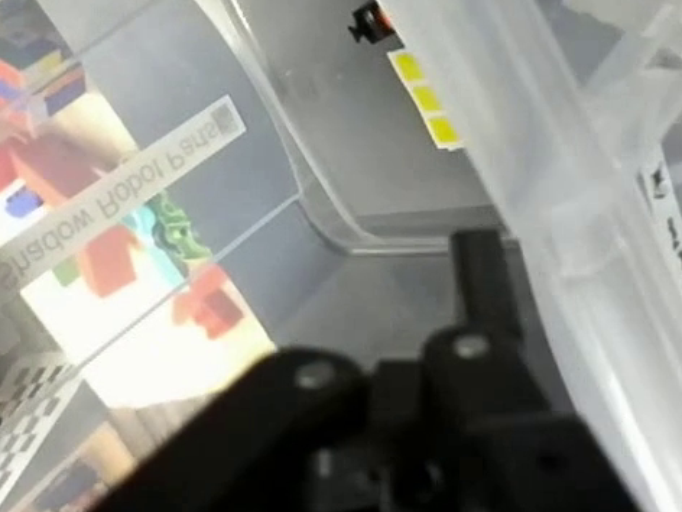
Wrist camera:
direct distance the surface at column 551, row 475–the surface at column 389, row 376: 1.5 inches
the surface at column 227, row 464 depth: 4.1 inches
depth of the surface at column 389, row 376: 5.1 inches
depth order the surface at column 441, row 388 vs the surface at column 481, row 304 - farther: The surface at column 481, row 304
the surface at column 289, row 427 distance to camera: 4.4 inches
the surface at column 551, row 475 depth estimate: 3.8 inches
